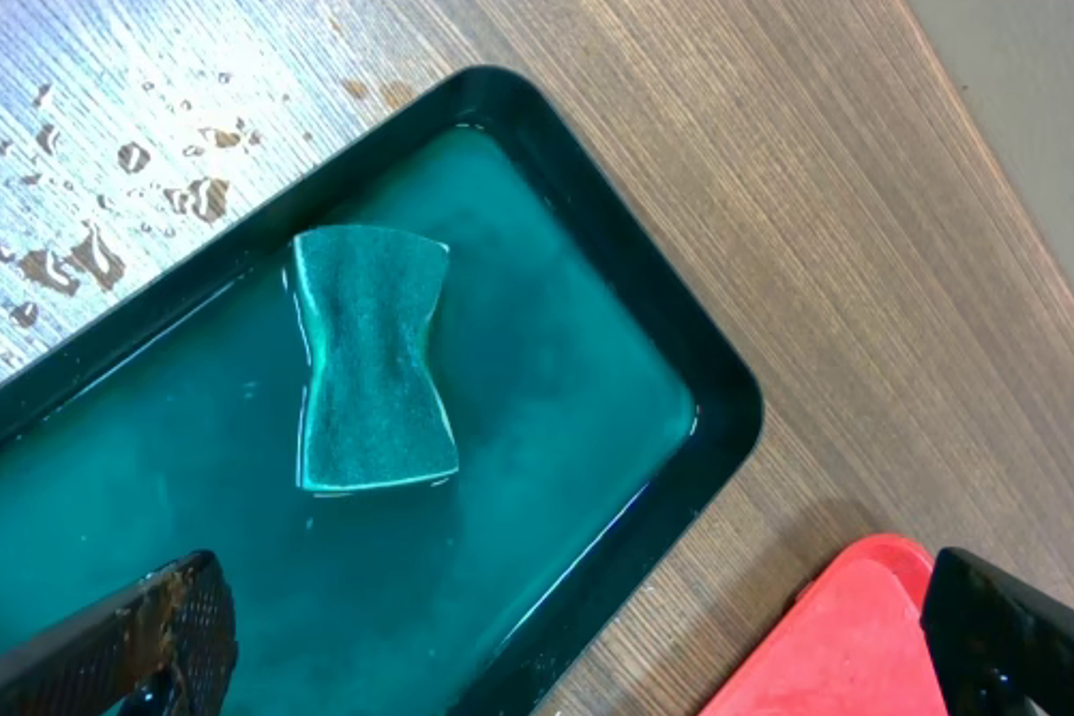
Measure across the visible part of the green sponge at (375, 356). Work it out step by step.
Real size ≈ 8.8 cm
Edge pixels: (373, 227), (378, 486)
Size in pixels = sqrt((378 - 373)^2 + (486 - 227)^2) = 259 px
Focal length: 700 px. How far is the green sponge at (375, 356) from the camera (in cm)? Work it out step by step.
Depth = focal length * real size / size in pixels = 700 * 8.8 / 259 = 23.8 cm
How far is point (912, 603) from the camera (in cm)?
36.4
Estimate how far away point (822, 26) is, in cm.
38.7
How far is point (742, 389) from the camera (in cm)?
29.3
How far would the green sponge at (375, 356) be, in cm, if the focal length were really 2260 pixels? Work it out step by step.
Depth = focal length * real size / size in pixels = 2260 * 8.8 / 259 = 76.8 cm
